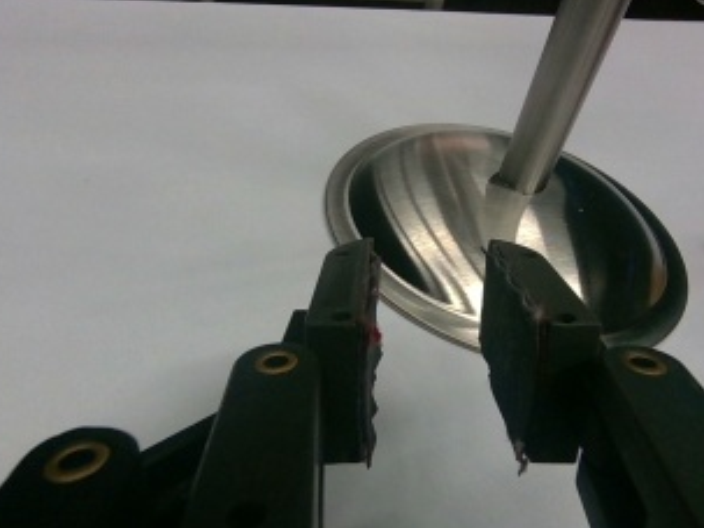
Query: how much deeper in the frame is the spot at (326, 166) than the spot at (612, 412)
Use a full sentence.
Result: Relative to the camera, the spot at (326, 166) is deeper than the spot at (612, 412) by 15.3 centimetres.
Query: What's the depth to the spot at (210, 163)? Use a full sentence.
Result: Seen from the camera, the spot at (210, 163) lies at a depth of 21.0 centimetres.
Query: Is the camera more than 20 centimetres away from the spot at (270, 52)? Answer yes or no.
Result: Yes.
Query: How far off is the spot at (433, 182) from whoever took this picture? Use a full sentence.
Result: Along the camera's viewing axis, the spot at (433, 182) is 20.7 centimetres out.
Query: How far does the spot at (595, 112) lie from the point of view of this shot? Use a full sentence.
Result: The scene depth at the spot at (595, 112) is 29.9 centimetres.
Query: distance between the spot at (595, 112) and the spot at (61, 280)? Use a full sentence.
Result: A string stretched from the spot at (595, 112) to the spot at (61, 280) would measure 29.2 centimetres.
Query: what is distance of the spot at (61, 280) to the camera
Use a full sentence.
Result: The camera is separated from the spot at (61, 280) by 15.7 centimetres.
